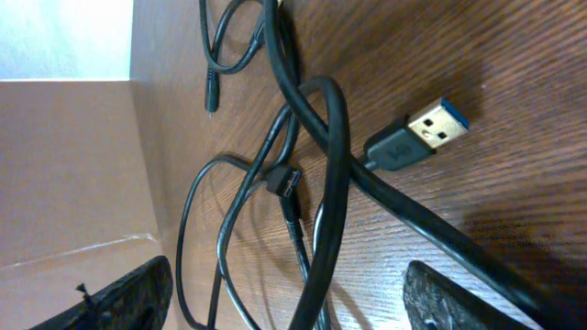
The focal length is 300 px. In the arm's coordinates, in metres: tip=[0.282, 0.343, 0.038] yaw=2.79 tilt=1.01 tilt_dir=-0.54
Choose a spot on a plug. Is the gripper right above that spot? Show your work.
Plug: at (406, 142)
Going straight down, the gripper lands at: (391, 233)
Error right in the picture ≈ 0.010 m
Error up in the picture ≈ 0.040 m
Picture right, in the arm's axes = (cos(yaw), sin(yaw)) = (cos(2.79), sin(2.79)) = (-0.939, 0.344)
Picture up, in the arm's axes = (-sin(yaw), cos(yaw)) = (-0.344, -0.939)
Move = error right × picture right + error up × picture up = 0.010 × (-0.939, 0.344) + 0.040 × (-0.344, -0.939) = (-0.023, -0.034) m
New position = tip + move = (0.282, 0.343) + (-0.023, -0.034) = (0.259, 0.309) m
Length of the move = √((-0.023)² + (-0.034)²) = 0.041 m
Lined up (within 0.02 m)? 0.041 ≥ 0.02, so no
